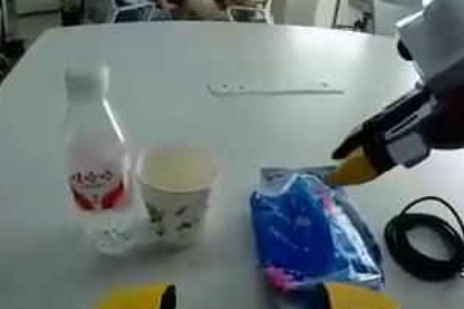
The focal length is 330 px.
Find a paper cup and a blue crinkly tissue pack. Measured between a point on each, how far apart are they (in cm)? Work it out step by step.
Paper cup: at (177, 173), depth ≈ 29.6 cm
Blue crinkly tissue pack: at (314, 240), depth ≈ 29.4 cm
Difference across the image ≈ 14.3 cm
Depth difference = 29.6 − 29.4 = 0.2 cm
Total distance = √(difference across the image² + depth difference²) = √(14.3² + 0.2²) = 14.3 cm
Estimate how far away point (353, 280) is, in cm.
24.6
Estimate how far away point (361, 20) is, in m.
3.00
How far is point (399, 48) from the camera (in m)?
0.25
